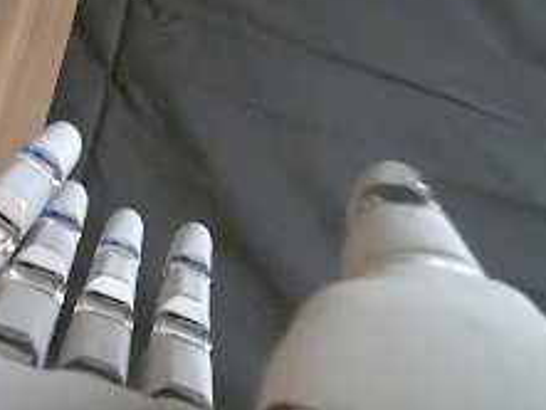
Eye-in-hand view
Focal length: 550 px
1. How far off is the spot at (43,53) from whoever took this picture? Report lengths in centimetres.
43.7 centimetres
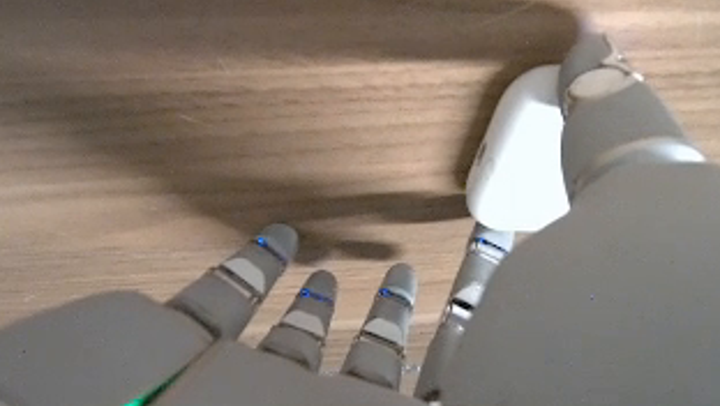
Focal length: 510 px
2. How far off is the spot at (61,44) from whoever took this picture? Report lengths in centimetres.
13.2 centimetres
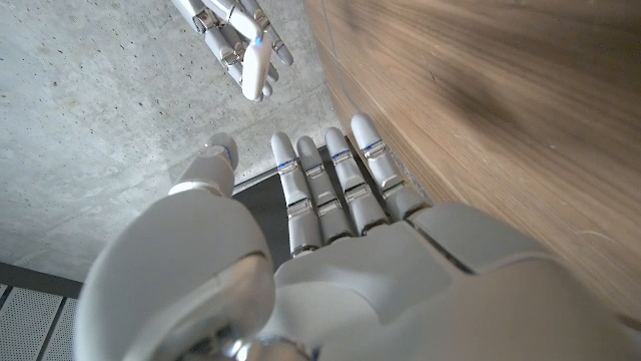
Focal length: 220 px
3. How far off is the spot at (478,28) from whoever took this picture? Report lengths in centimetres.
15.6 centimetres
